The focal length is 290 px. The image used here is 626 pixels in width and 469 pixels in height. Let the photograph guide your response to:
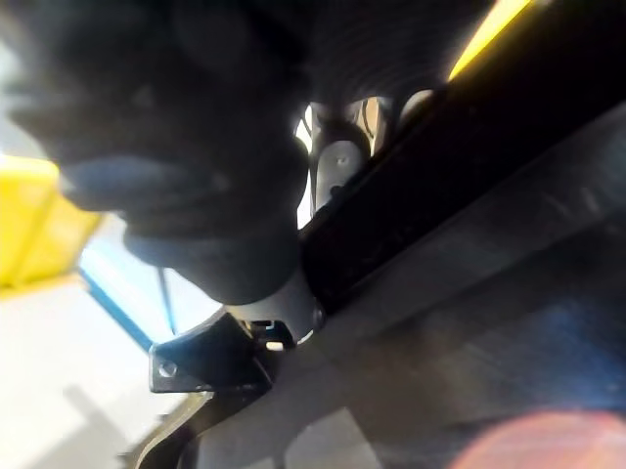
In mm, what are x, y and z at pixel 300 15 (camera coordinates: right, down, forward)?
(-1, -37, 47)

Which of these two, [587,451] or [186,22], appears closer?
[186,22]

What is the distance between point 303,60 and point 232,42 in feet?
0.053

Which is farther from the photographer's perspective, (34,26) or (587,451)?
(587,451)

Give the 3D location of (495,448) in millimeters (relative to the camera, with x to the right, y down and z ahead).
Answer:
(88, 94, 136)

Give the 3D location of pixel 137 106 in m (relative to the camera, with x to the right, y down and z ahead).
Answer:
(-0.026, -0.022, 0.046)

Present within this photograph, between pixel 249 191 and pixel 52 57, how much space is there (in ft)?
0.120

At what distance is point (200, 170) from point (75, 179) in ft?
0.077

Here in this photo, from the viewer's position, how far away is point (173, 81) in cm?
4.5

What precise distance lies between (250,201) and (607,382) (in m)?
0.158

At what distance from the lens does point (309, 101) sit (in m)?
0.064

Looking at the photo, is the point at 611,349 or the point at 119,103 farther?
the point at 611,349

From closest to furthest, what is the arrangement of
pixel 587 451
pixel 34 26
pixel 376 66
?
pixel 34 26
pixel 376 66
pixel 587 451

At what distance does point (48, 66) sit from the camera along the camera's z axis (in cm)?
4.0

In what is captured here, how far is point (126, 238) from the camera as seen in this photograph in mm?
92

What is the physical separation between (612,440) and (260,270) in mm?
151

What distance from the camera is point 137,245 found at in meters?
0.096

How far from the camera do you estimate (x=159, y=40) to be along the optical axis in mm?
41

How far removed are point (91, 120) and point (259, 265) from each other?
54 mm

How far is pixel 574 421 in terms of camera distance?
12.1 centimetres

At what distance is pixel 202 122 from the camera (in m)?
0.050

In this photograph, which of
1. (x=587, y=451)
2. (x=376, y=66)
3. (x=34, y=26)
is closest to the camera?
(x=34, y=26)

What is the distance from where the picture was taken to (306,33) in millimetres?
51
